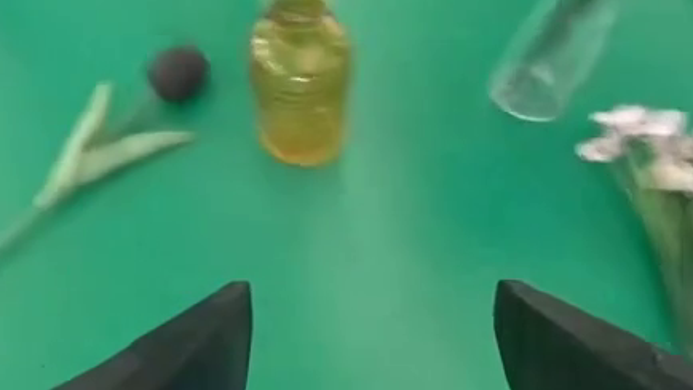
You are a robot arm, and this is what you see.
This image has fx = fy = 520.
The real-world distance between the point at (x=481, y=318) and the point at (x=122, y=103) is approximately 30.9 cm.
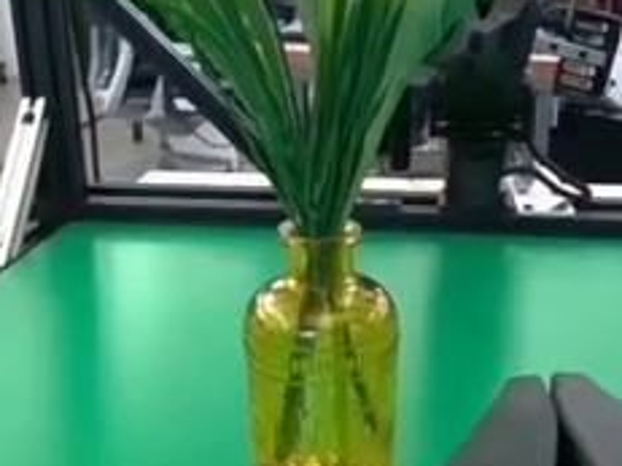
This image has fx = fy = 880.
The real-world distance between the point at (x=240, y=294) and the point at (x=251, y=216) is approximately 17.5 cm.
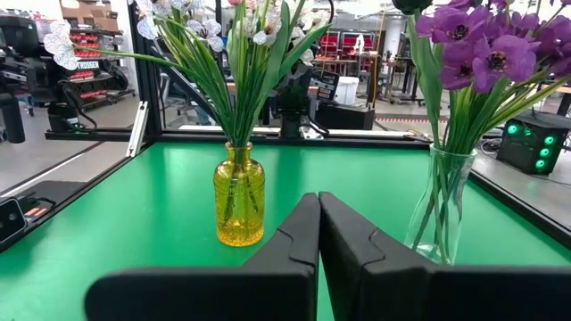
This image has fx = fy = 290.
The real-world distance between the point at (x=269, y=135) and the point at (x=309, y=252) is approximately 77.5 cm.
